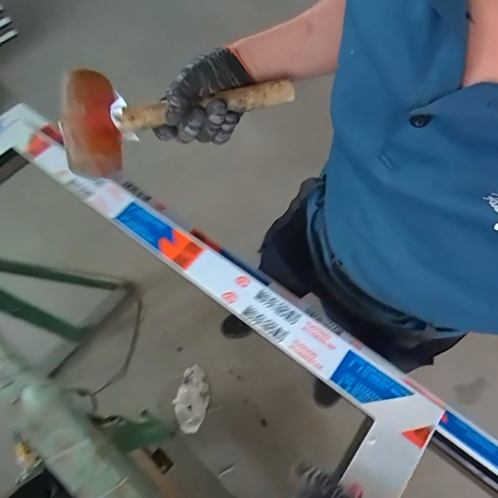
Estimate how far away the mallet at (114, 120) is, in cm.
41.4
